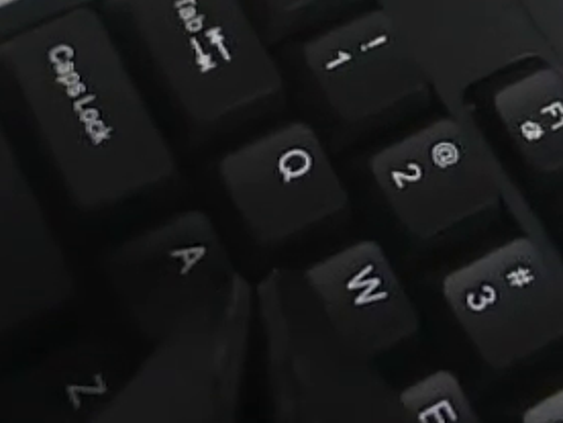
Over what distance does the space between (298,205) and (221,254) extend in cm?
1.3

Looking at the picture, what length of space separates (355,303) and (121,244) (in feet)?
0.105

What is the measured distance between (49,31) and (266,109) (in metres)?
0.033

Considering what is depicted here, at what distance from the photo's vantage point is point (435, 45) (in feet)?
0.486

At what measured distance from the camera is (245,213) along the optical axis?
13.6 cm

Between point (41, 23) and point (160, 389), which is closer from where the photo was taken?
point (160, 389)

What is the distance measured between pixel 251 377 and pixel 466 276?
0.046 m

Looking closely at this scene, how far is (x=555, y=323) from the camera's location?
0.137m

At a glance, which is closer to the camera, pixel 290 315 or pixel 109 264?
pixel 290 315

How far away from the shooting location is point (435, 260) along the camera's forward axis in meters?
0.139

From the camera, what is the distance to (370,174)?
141mm

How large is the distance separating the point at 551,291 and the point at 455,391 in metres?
0.019

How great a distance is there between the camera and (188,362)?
0.093 m

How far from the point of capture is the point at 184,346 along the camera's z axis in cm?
9.6

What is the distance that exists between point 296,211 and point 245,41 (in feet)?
0.085

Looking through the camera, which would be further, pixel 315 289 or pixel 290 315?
pixel 315 289

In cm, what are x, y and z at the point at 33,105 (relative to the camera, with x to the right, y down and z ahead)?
(-3.4, -1.5, 13.7)

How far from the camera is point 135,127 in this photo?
0.138 meters

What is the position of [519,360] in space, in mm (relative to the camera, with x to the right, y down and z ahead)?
(31, 19, 136)

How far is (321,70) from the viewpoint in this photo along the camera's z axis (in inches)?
5.63

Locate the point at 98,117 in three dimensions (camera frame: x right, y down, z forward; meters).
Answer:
(-0.025, -0.013, 0.137)
